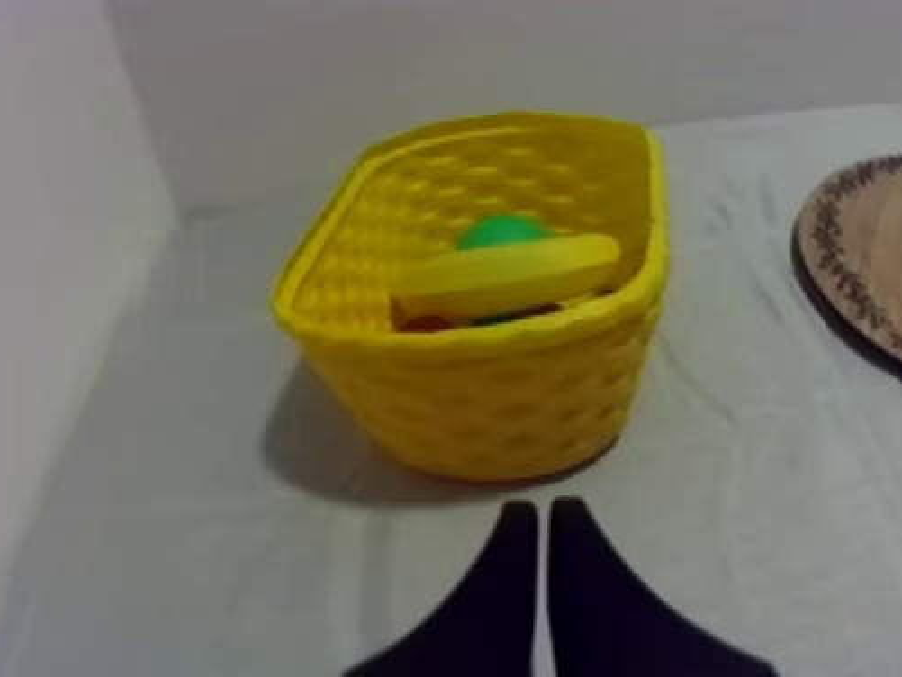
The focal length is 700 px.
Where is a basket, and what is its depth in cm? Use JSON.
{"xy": [494, 402], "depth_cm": 29.1}
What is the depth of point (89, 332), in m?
0.487
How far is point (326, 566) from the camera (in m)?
0.311
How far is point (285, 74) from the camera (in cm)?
60.2
